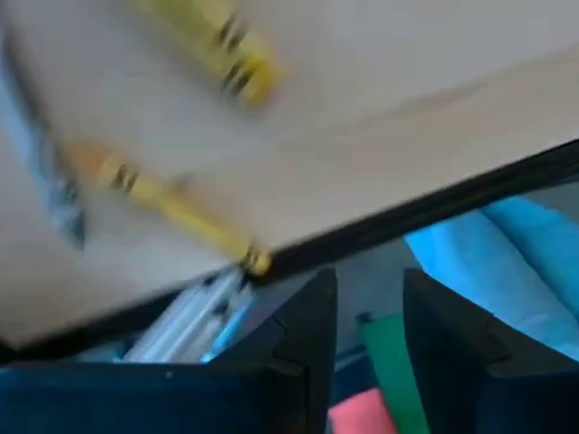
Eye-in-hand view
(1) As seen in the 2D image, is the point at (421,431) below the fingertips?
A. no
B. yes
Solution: B. yes
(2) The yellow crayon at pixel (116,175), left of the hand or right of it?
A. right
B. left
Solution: B. left
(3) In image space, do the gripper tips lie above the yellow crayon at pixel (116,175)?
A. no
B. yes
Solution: A. no
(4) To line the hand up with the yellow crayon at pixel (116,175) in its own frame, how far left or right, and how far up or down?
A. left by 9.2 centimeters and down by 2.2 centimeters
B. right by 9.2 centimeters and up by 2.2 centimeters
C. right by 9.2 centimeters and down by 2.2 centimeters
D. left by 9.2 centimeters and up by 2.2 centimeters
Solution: D. left by 9.2 centimeters and up by 2.2 centimeters
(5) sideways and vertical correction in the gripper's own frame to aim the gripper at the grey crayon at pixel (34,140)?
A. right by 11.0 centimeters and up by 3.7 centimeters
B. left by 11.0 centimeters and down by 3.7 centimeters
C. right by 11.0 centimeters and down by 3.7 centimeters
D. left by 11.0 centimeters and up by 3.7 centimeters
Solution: D. left by 11.0 centimeters and up by 3.7 centimeters
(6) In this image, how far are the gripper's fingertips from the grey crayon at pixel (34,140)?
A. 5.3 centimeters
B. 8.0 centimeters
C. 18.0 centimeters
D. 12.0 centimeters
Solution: D. 12.0 centimeters
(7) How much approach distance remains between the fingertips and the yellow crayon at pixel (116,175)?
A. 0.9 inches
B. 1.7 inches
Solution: B. 1.7 inches
